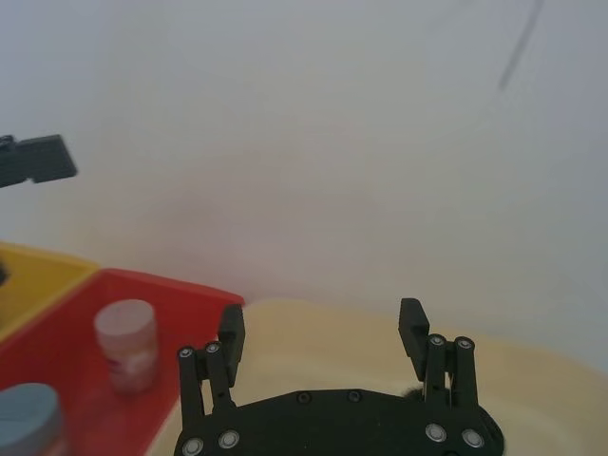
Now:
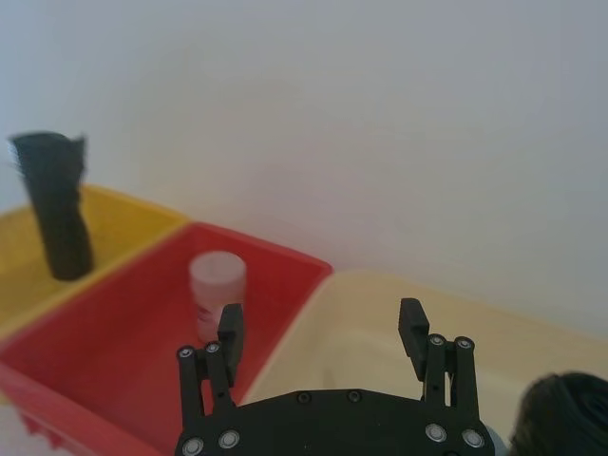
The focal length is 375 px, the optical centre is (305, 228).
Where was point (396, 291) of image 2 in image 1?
[308, 321]
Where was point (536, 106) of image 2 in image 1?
[401, 141]
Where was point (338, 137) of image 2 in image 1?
[239, 183]
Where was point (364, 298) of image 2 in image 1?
[281, 333]
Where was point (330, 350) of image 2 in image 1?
[254, 388]
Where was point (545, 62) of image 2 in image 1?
[400, 104]
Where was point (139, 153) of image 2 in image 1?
[51, 217]
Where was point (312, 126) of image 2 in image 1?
[214, 176]
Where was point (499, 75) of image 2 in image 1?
[365, 117]
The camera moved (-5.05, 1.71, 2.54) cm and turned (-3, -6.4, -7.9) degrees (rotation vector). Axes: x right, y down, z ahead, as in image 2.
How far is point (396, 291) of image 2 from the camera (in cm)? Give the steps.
In image 1: (308, 321)
Lens distortion: small
With the camera's turn undone = (308, 321) rotated by (3, 6.4, 7.9) degrees = (338, 303)
Parallax in x = 338 - 396 = -58 px
Pixels from centre = 338 - 305 = 33 px
Depth = (focal length * move right - pixels from centre * move ahead) / parallax = (375 * (-5.05) - 33 * 2.54) / (-58) = (-1893.75 - 83.82) / (-58) = -1977.57 / (-58) = 34.1 cm
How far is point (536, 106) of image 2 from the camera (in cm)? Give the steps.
In image 1: (401, 141)
Lens distortion: small
With the camera's turn undone = (401, 141) rotated by (3, 6.4, 7.9) degrees = (462, 134)
Parallax in x = 462 - 536 = -74 px
Pixels from centre = 462 - 305 = 157 px
Depth = (focal length * move right - pixels from centre * move ahead) / parallax = (375 * (-5.05) - 157 * 2.54) / (-74) = (-1893.75 - 398.78) / (-74) = -2292.53 / (-74) = 31.0 cm
